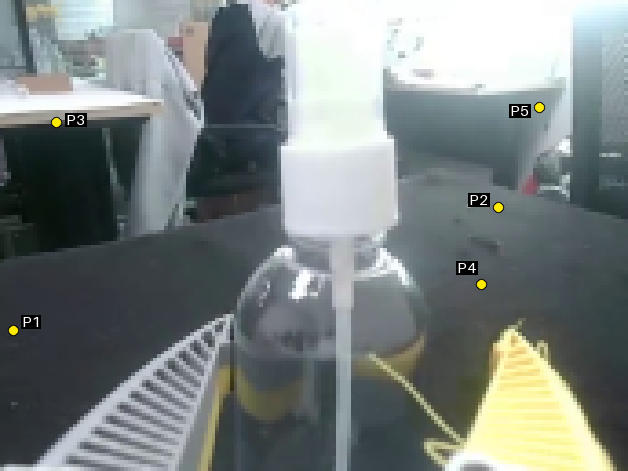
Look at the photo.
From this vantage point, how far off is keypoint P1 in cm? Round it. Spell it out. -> Twenty-seven centimetres.
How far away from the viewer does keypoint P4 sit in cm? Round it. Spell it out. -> Thirty-two centimetres.
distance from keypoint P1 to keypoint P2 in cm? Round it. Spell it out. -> Thirty-nine centimetres.
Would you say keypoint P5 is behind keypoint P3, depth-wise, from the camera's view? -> Yes.
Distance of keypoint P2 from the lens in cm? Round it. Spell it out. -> Forty-five centimetres.
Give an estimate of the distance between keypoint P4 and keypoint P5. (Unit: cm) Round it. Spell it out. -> One hundred ninety-six centimetres.
